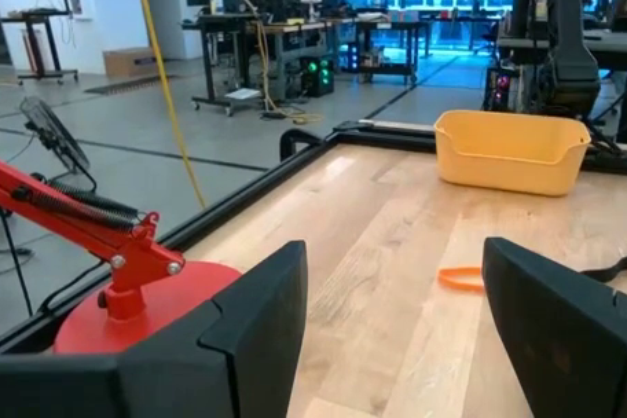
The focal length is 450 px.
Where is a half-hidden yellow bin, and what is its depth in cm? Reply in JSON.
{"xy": [530, 162], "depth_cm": 57.5}
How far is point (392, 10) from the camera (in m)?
4.909
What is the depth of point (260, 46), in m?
4.386
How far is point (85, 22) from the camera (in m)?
5.147
